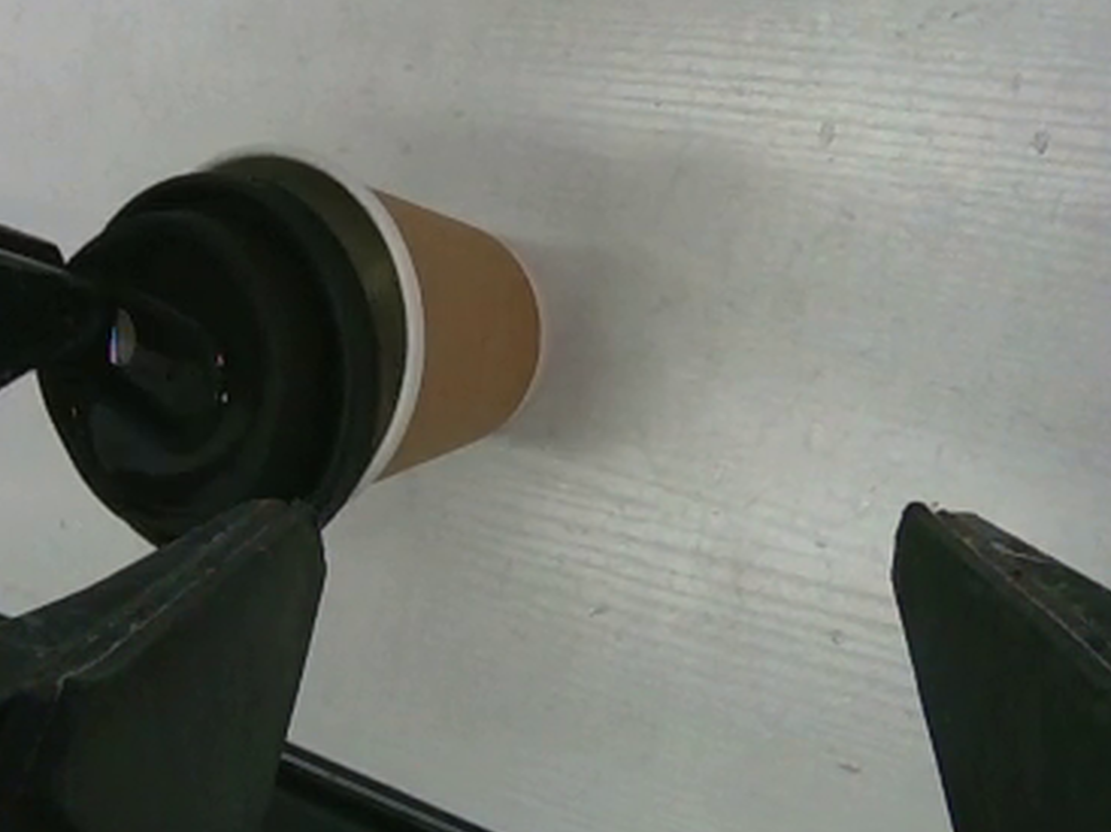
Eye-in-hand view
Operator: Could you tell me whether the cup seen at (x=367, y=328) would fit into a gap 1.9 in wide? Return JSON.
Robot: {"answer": false}
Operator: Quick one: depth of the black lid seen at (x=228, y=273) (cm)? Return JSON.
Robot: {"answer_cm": 24.8}
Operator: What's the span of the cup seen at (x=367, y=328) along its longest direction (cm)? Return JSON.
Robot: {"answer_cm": 11.3}
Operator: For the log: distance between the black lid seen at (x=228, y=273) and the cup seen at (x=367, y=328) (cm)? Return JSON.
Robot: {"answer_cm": 3.1}
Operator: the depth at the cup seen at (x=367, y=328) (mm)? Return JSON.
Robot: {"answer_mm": 251}
